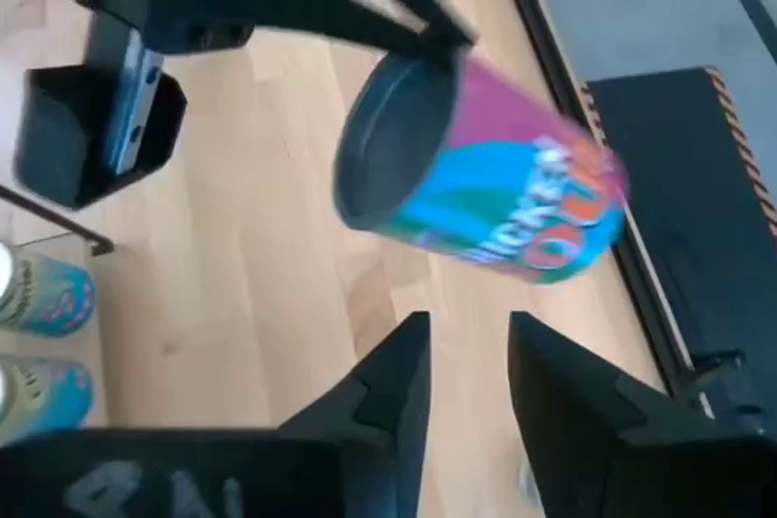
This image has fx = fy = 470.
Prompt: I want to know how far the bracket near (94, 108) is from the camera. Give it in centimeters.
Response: About 13.5 cm

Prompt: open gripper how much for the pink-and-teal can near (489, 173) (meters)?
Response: About 0.058 m

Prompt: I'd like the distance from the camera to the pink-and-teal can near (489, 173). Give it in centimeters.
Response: About 13.2 cm

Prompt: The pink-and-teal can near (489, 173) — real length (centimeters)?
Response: About 10.6 cm

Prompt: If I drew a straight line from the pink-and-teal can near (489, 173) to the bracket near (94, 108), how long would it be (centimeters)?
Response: About 11.7 cm

